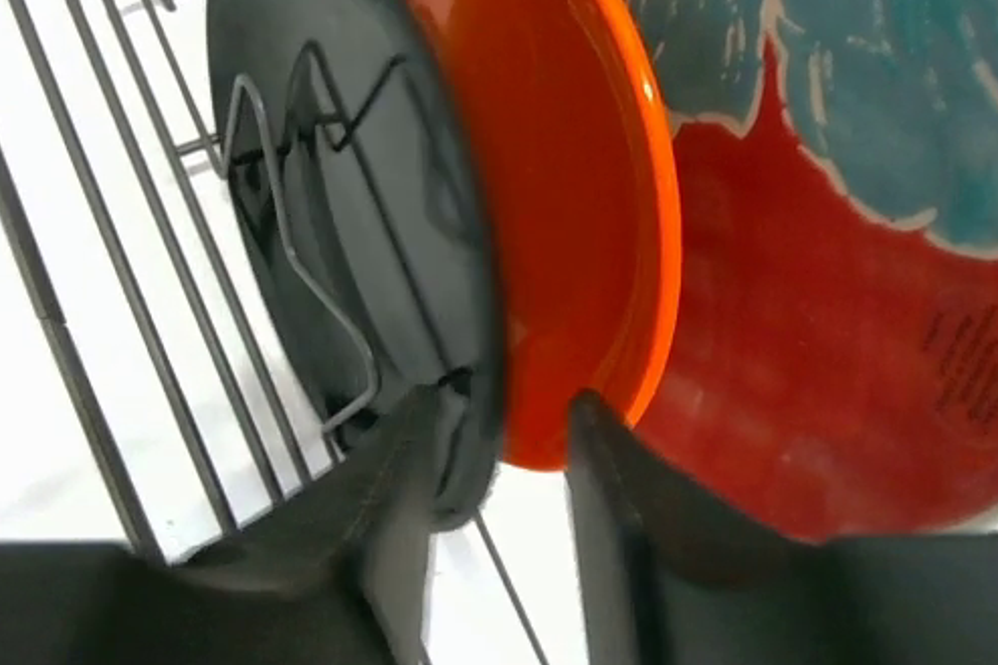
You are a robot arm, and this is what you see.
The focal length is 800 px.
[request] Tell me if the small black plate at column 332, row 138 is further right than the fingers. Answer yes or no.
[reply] No
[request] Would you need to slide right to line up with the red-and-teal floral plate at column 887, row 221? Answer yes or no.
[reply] Yes
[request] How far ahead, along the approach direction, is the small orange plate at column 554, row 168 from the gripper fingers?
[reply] I'd say 1.8 inches.
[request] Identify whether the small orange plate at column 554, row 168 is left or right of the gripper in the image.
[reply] Hmm, right.
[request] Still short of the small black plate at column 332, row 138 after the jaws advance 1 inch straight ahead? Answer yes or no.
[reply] Yes
